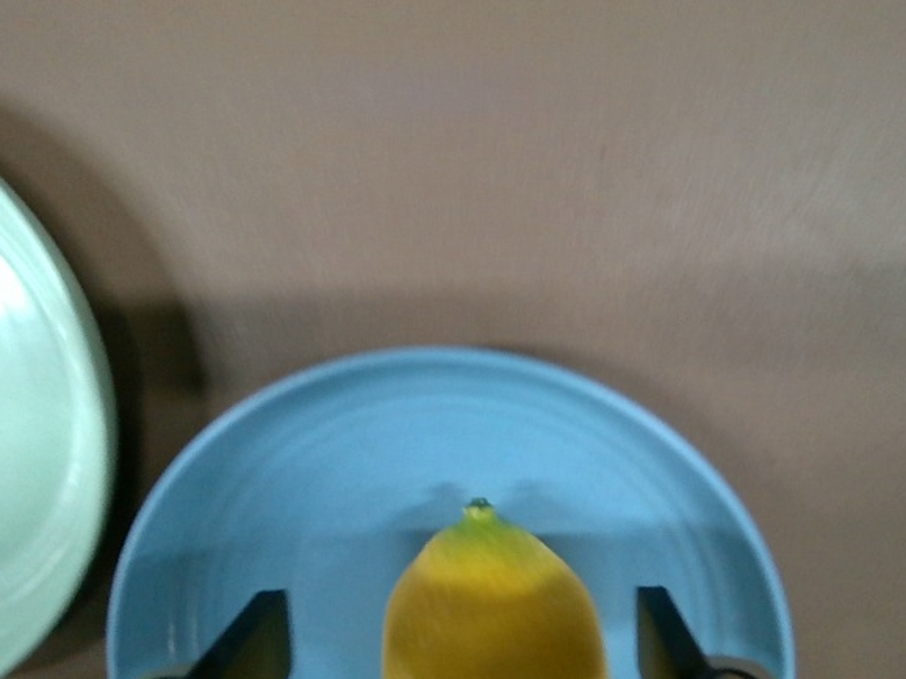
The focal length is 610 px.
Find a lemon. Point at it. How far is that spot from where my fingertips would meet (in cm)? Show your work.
Where the fingertips would meet: pixel (464, 598), depth ≈ 16.4 cm
Lemon: pixel (493, 642), depth ≈ 14.3 cm
Forward = object depth - fingertip depth = 14.3 - 16.4 = -2.1 cm
Right of the fingertips ≈ 0.8 cm
Down from the fingertips ≈ 0.3 cm
Distance = √(forward² + right² + down²) = √((-2.1)² + 0.8² + 0.3²) = 2.3 cm
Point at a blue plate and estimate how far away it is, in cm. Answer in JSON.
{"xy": [313, 470], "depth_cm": 19.2}
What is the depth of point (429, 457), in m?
0.190
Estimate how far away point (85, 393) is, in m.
0.197
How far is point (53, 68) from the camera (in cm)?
18.7
